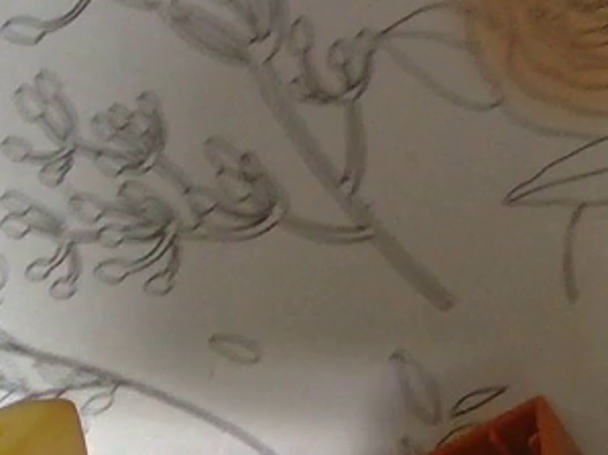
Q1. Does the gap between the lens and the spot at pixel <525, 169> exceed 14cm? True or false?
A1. False

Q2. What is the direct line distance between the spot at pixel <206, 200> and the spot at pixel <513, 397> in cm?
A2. Roughly 4.6cm

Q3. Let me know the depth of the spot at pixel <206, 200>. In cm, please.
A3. Roughly 10.3cm

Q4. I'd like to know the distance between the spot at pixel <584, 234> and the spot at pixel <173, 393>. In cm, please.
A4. Roughly 5.8cm

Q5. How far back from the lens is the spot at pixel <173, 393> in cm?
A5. Roughly 11.2cm

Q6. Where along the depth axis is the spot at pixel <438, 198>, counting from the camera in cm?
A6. Roughly 9.6cm

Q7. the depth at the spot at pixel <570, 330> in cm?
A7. Roughly 9.8cm

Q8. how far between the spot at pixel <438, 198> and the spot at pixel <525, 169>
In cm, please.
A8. Roughly 1.1cm

